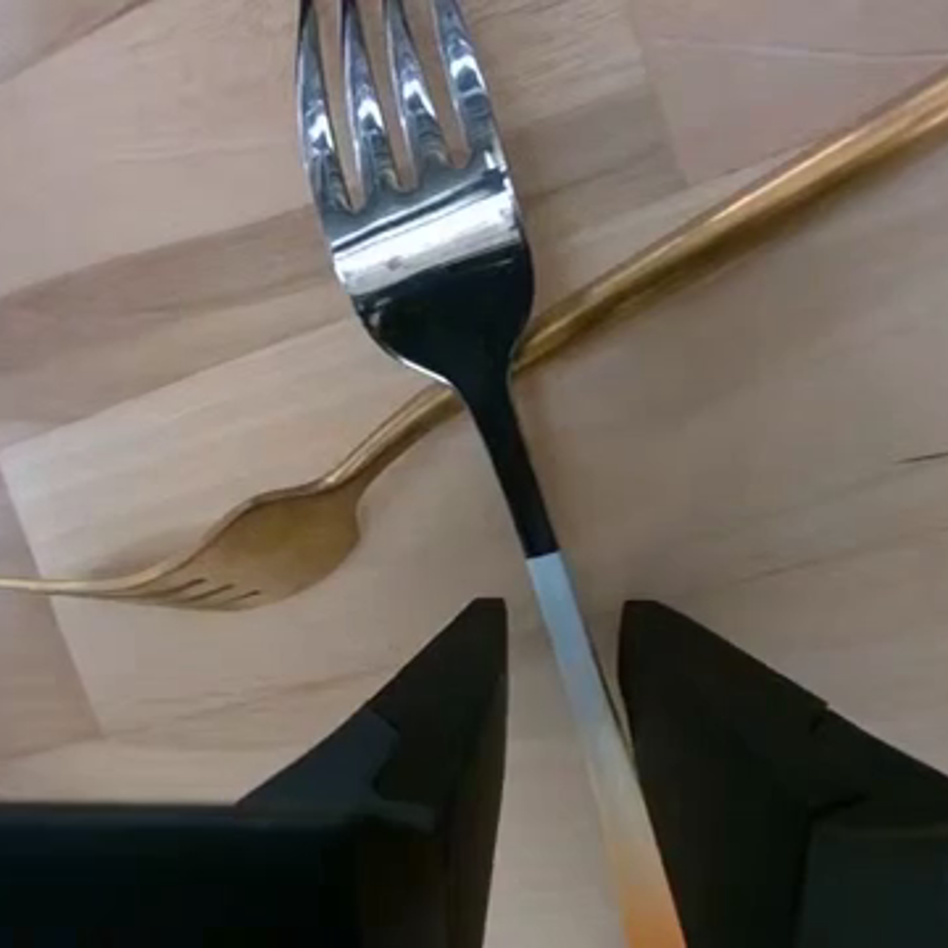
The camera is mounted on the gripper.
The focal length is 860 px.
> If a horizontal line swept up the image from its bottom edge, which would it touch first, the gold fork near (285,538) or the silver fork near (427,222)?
The gold fork.
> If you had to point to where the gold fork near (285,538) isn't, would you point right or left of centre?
Right.
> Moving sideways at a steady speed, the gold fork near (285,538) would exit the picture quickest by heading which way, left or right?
Left.
